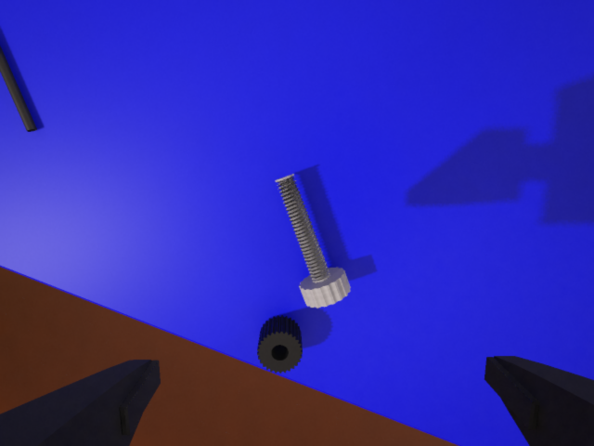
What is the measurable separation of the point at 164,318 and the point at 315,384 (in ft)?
0.300

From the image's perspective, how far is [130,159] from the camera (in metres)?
0.169

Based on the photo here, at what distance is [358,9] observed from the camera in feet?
0.525

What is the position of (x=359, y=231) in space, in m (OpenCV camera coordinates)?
(0.033, 0.005, 0.178)

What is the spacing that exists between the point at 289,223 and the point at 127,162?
0.086 metres

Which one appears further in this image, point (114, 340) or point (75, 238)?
point (114, 340)

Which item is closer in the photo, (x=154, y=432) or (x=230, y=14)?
(x=230, y=14)

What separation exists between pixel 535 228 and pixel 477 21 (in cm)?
10.8

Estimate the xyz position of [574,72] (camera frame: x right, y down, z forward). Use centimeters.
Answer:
(13.7, -7.4, 16.8)

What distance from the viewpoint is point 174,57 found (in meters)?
0.161

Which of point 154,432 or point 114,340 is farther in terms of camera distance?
point 114,340

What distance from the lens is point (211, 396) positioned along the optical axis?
17.39 inches

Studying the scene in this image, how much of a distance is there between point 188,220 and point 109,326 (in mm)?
402

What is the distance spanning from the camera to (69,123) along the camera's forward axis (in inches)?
6.48

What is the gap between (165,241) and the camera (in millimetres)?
176

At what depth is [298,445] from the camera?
427mm

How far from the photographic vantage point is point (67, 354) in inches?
15.96

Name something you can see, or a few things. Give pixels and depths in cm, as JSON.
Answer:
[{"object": "gear", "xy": [283, 335], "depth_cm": 16.7}, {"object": "bolt", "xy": [322, 279], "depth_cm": 16.5}]
